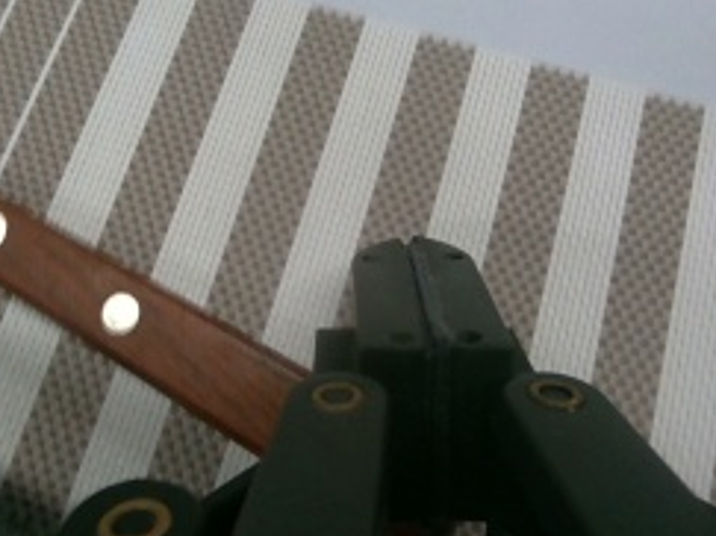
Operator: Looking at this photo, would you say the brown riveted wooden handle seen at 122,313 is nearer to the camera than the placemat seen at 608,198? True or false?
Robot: true
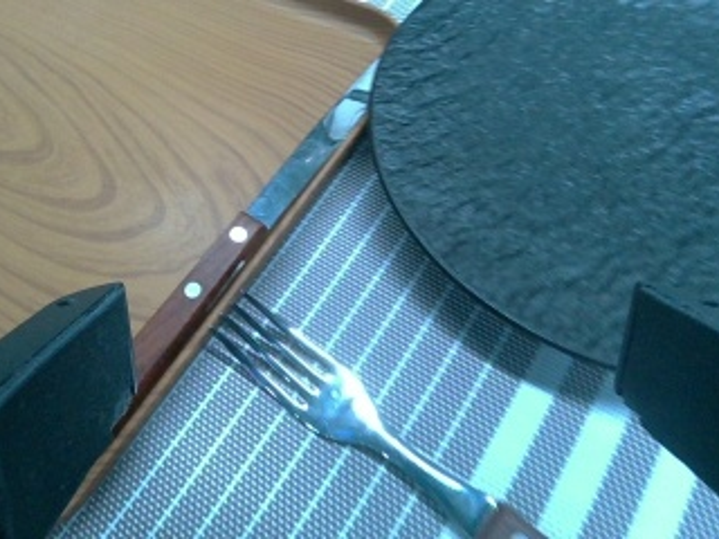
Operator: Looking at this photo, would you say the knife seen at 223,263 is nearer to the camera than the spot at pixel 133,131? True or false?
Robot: true
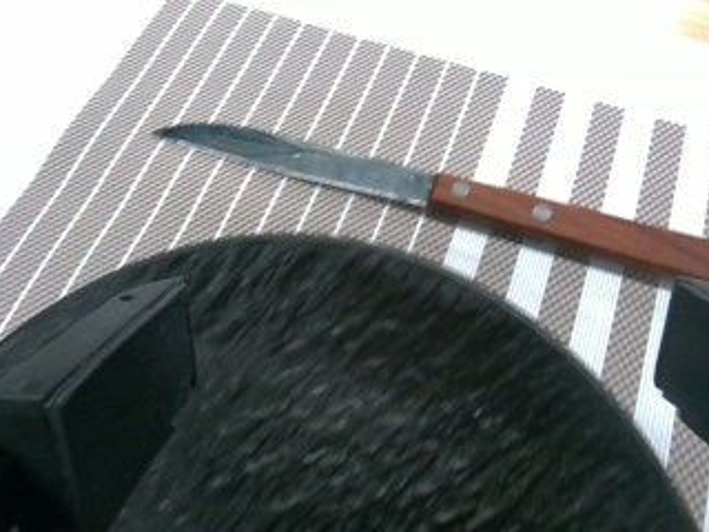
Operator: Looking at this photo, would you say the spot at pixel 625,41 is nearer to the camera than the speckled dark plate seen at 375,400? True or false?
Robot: false
